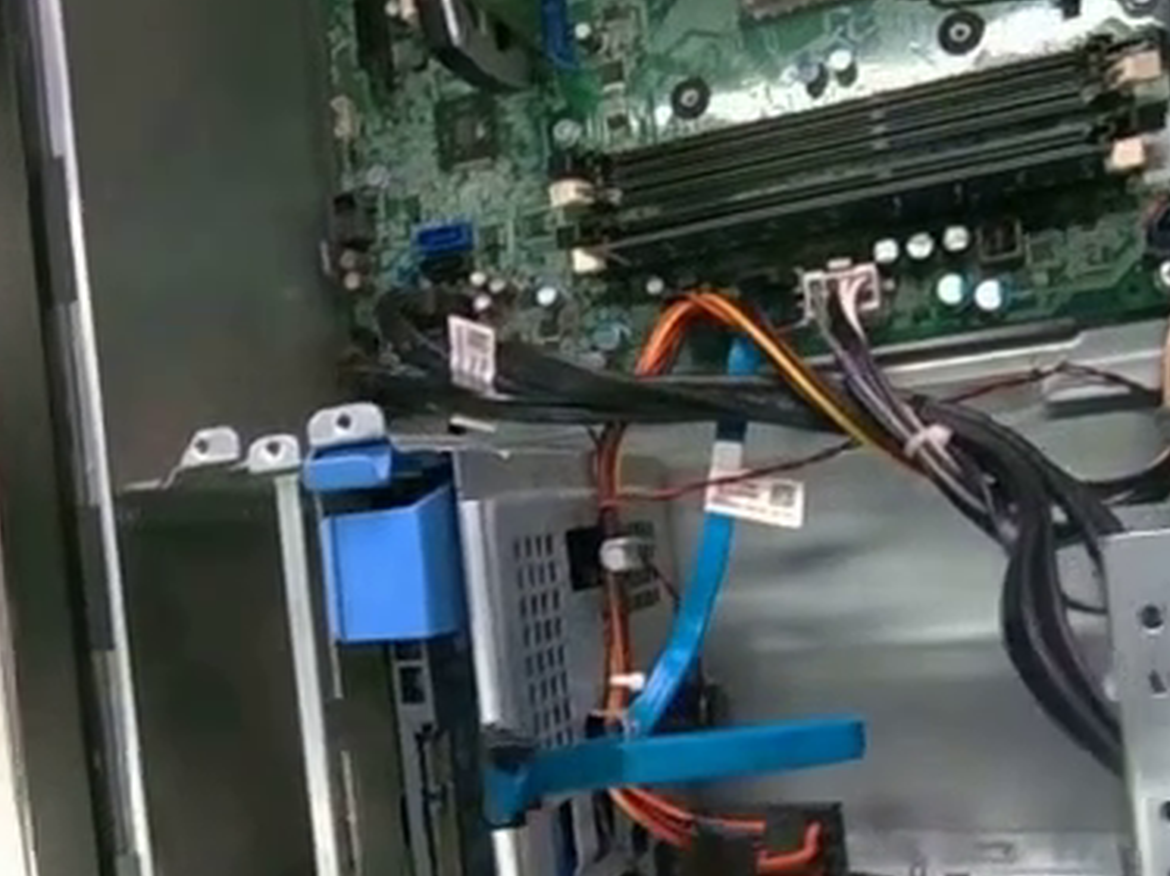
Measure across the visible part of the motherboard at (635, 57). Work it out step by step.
Real size ≈ 24.9 cm
Edge pixels: (330, 57), (1168, 57)
Size in pixels = 1168 - 330 = 838 px
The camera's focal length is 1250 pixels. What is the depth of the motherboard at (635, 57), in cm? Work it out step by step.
Distance = focal length · real size / size in pixels = 1250 · 24.9 / 838 = 37.1 cm
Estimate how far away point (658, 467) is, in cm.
38.1
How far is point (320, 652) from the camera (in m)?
0.26
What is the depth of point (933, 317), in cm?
33.7
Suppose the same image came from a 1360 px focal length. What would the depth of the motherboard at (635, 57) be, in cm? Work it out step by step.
Distance = focal length · real size / size in pixels = 1360 · 24.9 / 838 = 40.4 cm
